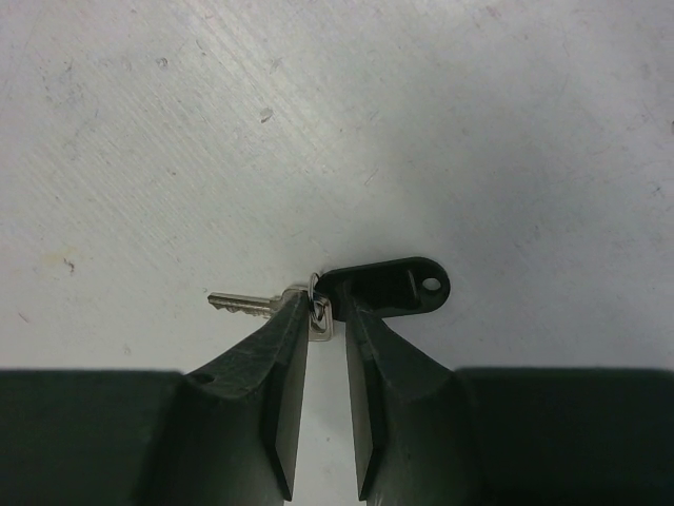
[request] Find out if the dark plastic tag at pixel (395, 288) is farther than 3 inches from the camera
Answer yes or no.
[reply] Yes.
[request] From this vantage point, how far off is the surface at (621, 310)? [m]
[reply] Around 0.132 metres.
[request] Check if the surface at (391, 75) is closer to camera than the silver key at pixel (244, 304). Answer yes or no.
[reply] Yes.
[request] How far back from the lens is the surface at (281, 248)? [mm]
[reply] Around 152 millimetres.
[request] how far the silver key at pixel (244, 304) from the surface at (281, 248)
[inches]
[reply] Around 1.2 inches.
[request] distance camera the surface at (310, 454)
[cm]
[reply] Around 19.5 centimetres.
